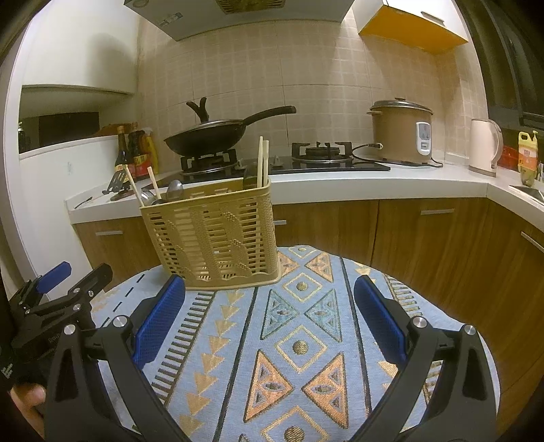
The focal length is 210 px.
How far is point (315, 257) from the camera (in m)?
0.349
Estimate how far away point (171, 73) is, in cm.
81.6
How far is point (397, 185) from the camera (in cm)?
41.9
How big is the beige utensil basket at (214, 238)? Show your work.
Physical size: about 16.3 cm
Opposite edges: (203, 184), (218, 289)
Size in pixels = sqrt((218 - 203)^2 + (289 - 184)^2) = 106 px
